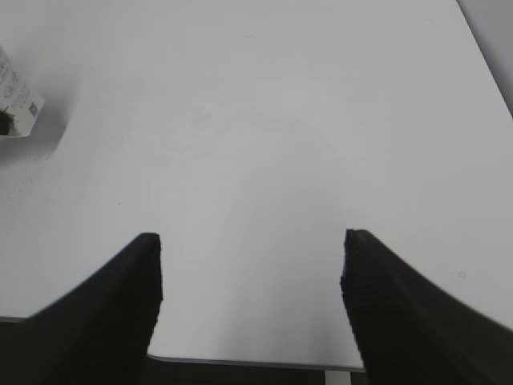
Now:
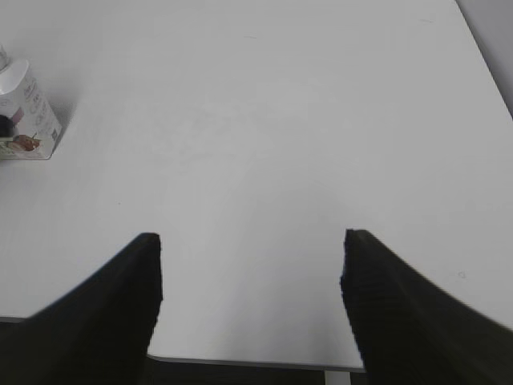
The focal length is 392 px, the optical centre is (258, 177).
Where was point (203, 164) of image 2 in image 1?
[202, 163]
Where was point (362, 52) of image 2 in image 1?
[362, 51]
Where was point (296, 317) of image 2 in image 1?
[297, 317]
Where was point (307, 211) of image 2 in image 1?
[307, 211]
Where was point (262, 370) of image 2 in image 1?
[262, 371]
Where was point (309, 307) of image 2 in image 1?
[309, 307]
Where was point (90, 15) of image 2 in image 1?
[88, 12]
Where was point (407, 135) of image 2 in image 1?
[407, 135]
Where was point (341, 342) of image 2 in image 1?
[342, 343]
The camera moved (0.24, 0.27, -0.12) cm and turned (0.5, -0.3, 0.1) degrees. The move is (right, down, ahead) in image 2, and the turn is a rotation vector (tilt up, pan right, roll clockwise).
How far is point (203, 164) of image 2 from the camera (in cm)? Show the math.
In image 1: (202, 163)
Lens distortion: small
With the camera's turn undone = (202, 163) rotated by (-0.5, 0.3, -0.1) degrees = (204, 167)
Shift in y = 167 − 164 = 3 px, too small to triangulate
Depth by eye ≈ 43.6 cm
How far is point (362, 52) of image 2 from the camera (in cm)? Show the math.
In image 1: (362, 51)
Lens distortion: small
With the camera's turn undone = (362, 51) rotated by (-0.5, 0.3, -0.1) degrees = (364, 54)
Shift in x = 364 − 362 = 2 px, too small to triangulate
Depth by eye ≈ 56.5 cm
